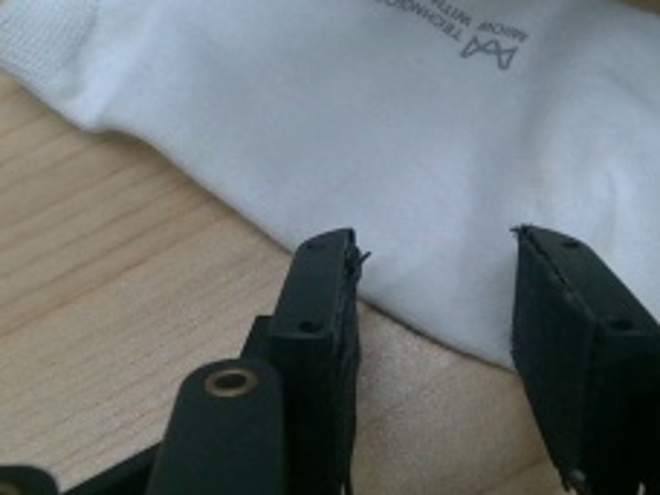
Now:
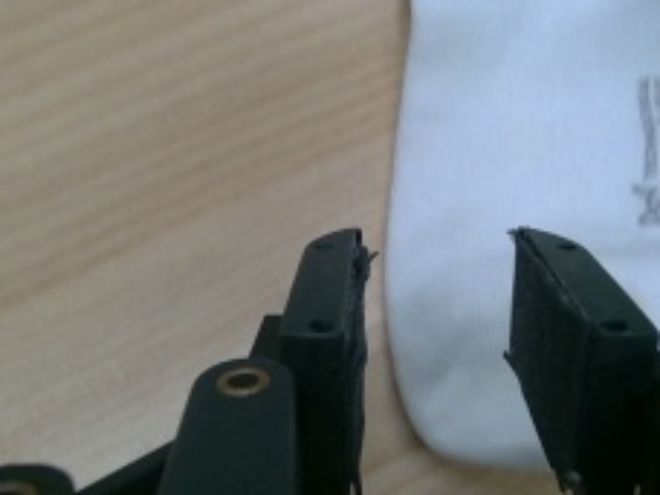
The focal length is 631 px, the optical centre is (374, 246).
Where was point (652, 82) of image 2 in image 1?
moved
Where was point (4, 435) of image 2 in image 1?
hidden
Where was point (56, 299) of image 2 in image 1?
[79, 317]
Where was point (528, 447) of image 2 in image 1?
hidden
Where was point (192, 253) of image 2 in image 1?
[231, 257]
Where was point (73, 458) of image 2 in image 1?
out of view
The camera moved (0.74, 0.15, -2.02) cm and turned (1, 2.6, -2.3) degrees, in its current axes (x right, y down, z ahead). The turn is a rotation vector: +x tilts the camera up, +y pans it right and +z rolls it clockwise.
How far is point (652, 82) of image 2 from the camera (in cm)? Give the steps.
Match in image 1: it moved, so can't triangulate
Depth by eye: about 15.9 cm
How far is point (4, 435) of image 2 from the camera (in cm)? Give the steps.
Match in image 1: hidden, so can't triangulate
Depth by eye: about 12.3 cm
